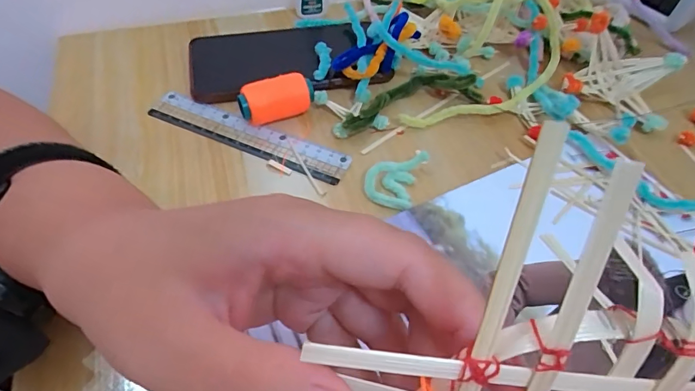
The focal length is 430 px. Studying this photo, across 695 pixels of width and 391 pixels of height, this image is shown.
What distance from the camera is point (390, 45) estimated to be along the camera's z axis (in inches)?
13.61

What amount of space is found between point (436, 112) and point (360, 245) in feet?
0.807

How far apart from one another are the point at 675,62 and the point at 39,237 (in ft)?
1.483

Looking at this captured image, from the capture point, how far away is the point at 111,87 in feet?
1.135

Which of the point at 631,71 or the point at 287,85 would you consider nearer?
the point at 287,85

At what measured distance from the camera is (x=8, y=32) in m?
0.439

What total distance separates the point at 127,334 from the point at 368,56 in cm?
28.6

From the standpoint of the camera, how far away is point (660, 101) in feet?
1.176

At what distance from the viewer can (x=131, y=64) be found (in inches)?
14.17

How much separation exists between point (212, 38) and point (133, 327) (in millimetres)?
321

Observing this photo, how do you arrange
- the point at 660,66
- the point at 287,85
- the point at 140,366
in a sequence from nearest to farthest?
1. the point at 140,366
2. the point at 287,85
3. the point at 660,66

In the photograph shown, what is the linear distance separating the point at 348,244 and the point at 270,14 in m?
0.363

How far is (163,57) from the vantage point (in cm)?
36.4

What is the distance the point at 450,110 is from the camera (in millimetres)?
337

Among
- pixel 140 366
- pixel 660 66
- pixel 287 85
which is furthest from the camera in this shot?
pixel 660 66

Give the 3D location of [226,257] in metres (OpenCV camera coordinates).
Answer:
(-0.033, 0.017, 0.119)

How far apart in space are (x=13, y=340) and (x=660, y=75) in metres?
0.471

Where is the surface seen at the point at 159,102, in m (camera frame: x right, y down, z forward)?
(-0.148, -0.074, 0.337)

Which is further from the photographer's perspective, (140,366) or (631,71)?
(631,71)

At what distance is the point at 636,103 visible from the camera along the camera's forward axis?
0.351m

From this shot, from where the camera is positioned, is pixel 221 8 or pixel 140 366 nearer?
pixel 140 366

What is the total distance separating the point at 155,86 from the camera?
0.346m

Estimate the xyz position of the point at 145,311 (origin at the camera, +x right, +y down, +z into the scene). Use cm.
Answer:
(-5.4, 3.1, 11.4)
